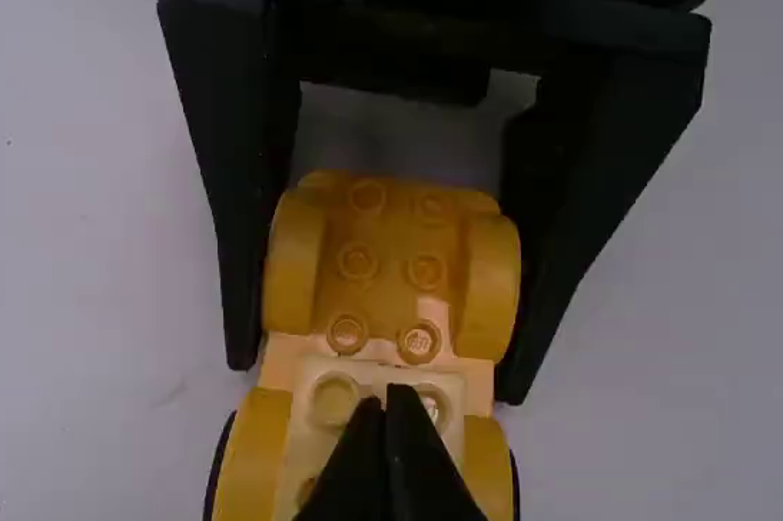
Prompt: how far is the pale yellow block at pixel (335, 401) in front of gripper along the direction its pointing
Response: About 1.1 centimetres.

